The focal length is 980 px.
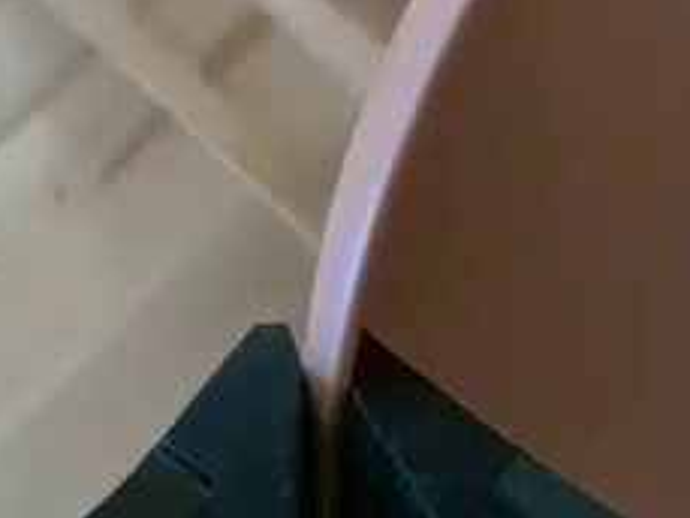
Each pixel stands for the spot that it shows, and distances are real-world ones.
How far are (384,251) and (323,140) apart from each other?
0.300m

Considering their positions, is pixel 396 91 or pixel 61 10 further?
pixel 61 10

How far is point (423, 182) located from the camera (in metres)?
0.101

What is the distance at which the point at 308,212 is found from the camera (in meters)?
0.385

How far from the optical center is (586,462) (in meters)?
0.127

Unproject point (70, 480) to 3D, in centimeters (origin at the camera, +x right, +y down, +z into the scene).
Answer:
(-10.0, 8.0, 34.9)

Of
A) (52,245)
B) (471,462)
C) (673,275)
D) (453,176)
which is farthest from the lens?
(52,245)

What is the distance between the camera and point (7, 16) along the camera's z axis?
39.5 centimetres

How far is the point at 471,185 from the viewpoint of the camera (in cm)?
10.5

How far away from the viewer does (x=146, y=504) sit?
0.217 ft

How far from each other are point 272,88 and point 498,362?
301 millimetres

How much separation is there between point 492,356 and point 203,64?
30.9cm

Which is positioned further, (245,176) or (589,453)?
(245,176)

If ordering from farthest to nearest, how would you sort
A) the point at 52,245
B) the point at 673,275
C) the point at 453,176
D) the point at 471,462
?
the point at 52,245, the point at 673,275, the point at 453,176, the point at 471,462

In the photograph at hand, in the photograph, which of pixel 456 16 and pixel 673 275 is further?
pixel 673 275

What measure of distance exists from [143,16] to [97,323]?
0.133 meters

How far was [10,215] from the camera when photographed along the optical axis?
1.223 ft

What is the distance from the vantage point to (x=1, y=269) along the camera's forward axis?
0.367m

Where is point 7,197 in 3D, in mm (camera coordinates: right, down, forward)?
(-134, -24, 375)

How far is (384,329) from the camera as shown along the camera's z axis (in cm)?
10.4

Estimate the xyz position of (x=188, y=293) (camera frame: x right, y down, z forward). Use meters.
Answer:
(-0.061, 0.013, 0.373)

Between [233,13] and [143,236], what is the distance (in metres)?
0.105

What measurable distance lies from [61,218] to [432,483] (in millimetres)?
327
